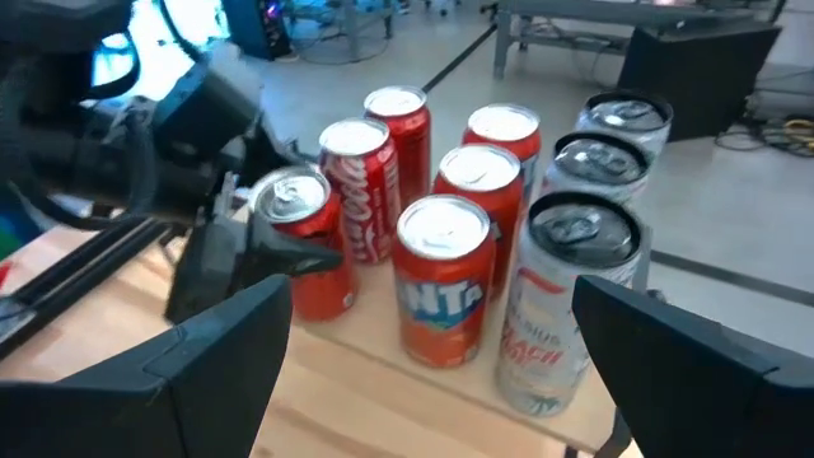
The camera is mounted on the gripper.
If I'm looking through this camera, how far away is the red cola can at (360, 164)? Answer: Estimated at 0.32 metres.
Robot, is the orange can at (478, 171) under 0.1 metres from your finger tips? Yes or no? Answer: No.
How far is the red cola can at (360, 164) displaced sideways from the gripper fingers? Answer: It comes to 0.05 metres left.
